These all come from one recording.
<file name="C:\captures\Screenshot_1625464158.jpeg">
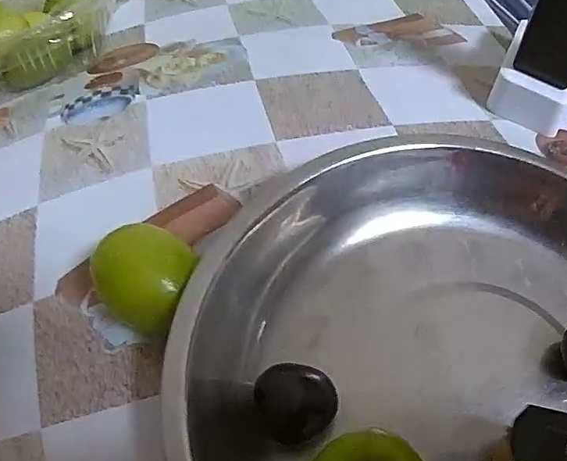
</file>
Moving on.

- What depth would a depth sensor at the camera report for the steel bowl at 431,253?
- 21.1 centimeters
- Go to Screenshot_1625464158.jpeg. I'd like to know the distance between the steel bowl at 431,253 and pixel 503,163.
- 5.8 centimeters
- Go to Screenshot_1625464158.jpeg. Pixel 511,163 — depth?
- 21.1 centimeters
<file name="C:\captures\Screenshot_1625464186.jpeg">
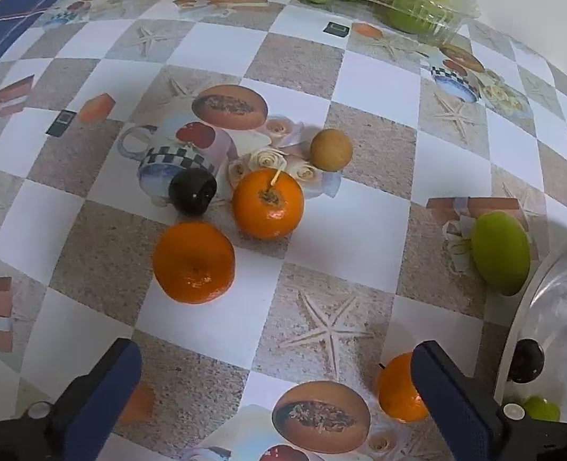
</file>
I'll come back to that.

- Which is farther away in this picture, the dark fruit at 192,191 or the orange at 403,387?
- the dark fruit
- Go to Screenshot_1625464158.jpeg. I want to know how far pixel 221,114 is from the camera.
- 27.6 centimeters
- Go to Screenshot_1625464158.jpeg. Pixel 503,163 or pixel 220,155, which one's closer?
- pixel 503,163
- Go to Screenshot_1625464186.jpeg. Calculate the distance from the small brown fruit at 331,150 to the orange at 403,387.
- 13.3 centimeters
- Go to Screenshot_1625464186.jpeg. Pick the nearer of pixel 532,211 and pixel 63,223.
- pixel 63,223
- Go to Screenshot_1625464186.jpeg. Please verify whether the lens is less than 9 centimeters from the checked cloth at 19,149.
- no
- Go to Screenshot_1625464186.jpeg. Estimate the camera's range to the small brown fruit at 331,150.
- 18.4 centimeters
